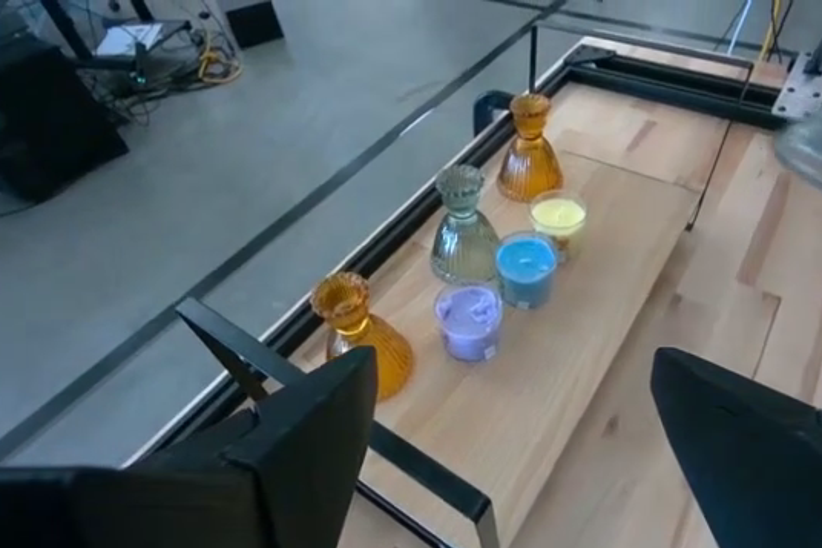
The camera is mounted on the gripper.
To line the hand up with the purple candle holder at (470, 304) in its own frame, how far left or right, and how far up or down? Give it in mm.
To line the gripper up with the purple candle holder at (470, 304) in its own frame, it should move 13 mm to the left and 92 mm down.
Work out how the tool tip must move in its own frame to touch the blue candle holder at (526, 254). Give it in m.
The TCP reaches the blue candle holder at (526, 254) after a tool-frame translation of 0.034 m to the right, 0.064 m down and 0.297 m forward.
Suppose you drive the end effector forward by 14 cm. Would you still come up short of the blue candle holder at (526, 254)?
yep
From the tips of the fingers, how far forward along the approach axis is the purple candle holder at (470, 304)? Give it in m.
0.257 m in the pointing direction.
